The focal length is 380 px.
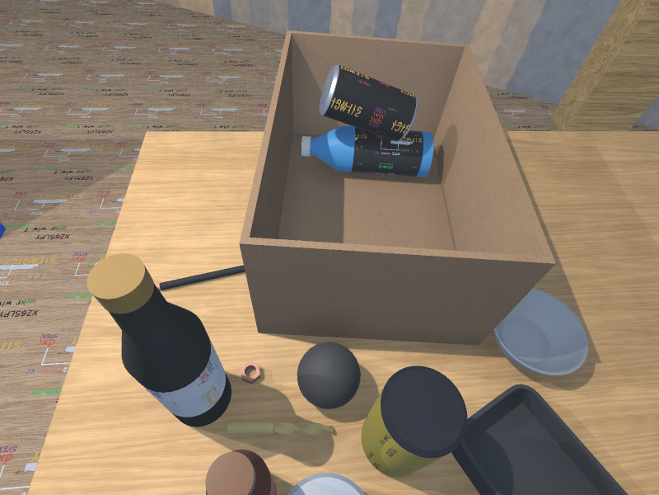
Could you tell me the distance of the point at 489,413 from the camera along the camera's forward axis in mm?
399

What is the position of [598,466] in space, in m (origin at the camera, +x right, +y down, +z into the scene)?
(0.248, 0.202, 0.349)

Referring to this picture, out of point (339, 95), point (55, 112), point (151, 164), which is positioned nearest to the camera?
point (339, 95)

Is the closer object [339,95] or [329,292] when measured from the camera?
[329,292]

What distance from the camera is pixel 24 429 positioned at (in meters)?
1.101

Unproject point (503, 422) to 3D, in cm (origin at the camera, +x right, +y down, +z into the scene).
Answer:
(18.1, 18.2, 39.4)

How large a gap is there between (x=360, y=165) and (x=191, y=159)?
27.3 cm

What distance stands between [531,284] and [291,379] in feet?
0.847

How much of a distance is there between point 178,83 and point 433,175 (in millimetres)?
2096

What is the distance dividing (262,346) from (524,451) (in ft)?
0.955

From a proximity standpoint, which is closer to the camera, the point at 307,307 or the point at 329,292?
the point at 329,292

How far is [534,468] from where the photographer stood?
0.371 m

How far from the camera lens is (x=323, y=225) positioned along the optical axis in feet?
1.774

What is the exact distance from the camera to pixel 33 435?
1.094 metres

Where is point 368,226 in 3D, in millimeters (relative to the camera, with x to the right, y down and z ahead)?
(56, -30, 545)

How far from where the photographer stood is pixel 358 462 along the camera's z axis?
1.204 ft

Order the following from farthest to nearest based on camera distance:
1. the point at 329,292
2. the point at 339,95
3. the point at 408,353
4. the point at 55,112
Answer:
the point at 55,112, the point at 339,95, the point at 408,353, the point at 329,292

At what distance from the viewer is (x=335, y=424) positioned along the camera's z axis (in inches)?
15.21

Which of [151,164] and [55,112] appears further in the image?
[55,112]

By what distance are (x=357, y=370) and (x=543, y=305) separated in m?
0.256

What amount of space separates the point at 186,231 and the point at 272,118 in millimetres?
213

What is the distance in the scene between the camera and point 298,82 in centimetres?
58.9

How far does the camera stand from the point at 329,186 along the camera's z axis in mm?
589
